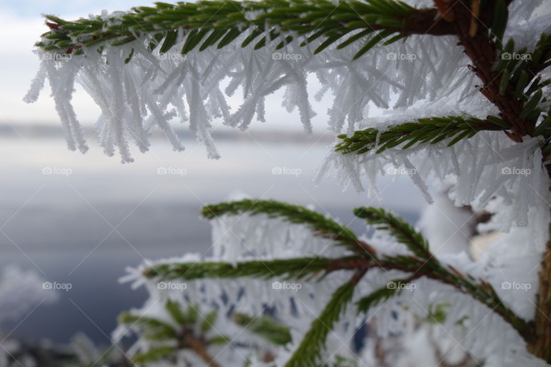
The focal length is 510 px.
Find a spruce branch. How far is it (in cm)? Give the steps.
Location: (347, 263)
Endpoints: (146, 269), (531, 326)
Span in pixels = √((531 - 146)² + (326 - 269)²) = 389 px
Actual span ≈ 15.0 cm
Depth = focal length · actual span / span in pixels = 510 · 15.0 / 389 = 19.7 cm
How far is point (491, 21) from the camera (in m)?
0.120
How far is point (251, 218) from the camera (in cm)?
20.4
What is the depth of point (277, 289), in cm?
21.0
